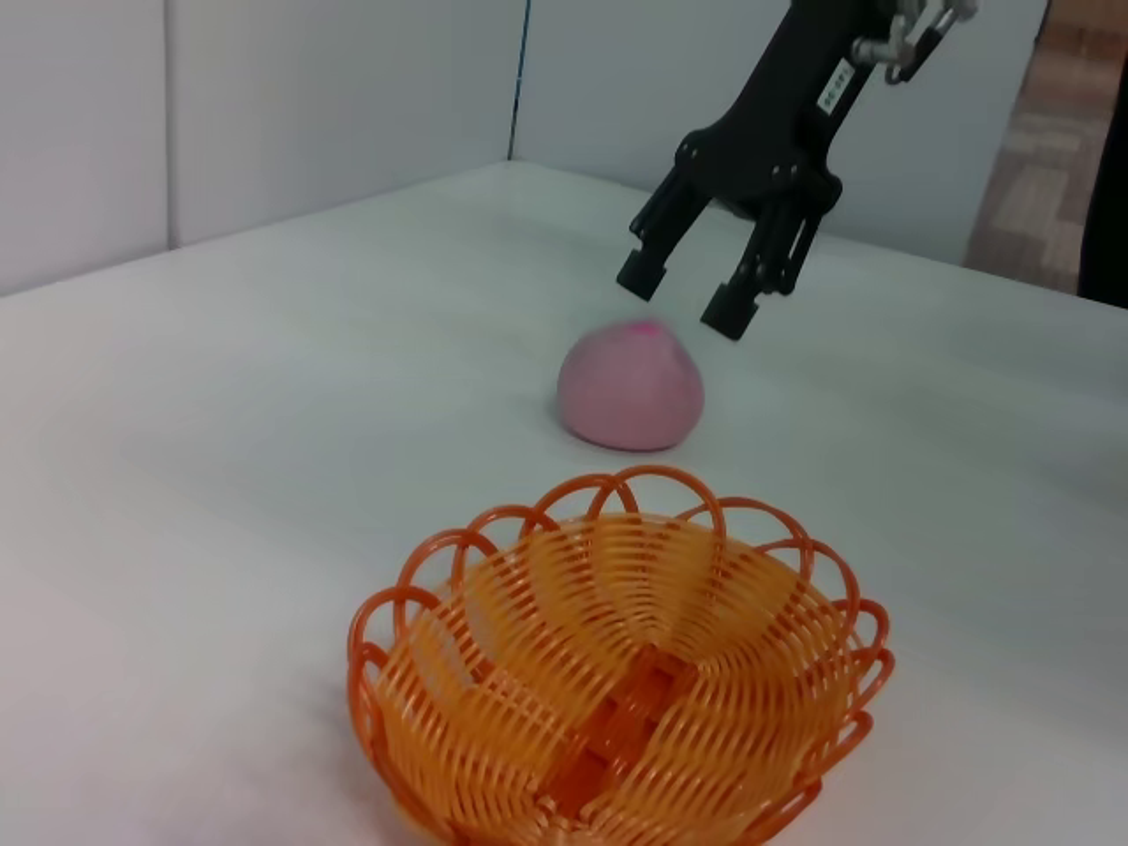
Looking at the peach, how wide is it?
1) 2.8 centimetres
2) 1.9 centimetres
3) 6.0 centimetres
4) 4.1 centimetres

3)

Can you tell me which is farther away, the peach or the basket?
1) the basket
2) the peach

2)

